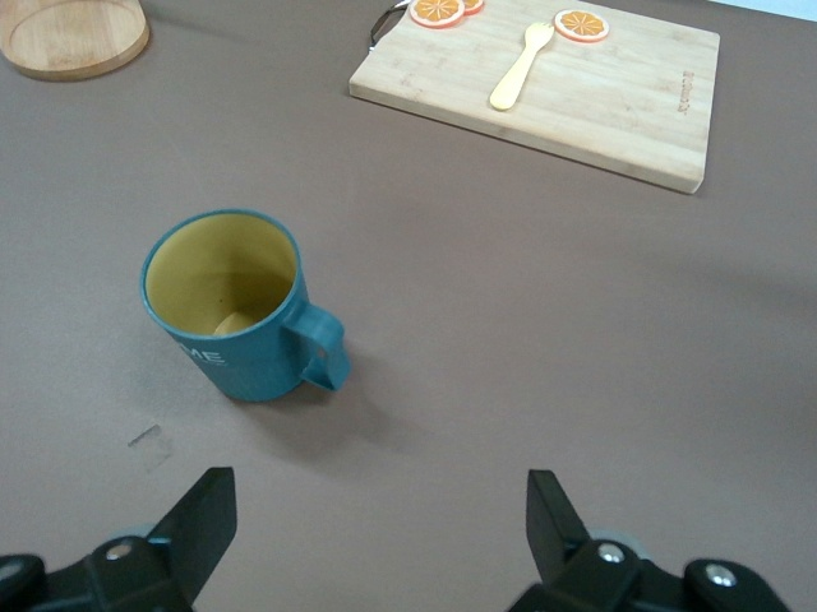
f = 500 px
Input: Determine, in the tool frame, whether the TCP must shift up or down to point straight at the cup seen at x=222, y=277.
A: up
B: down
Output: A: up
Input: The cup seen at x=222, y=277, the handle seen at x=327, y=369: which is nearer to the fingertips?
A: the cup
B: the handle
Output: B: the handle
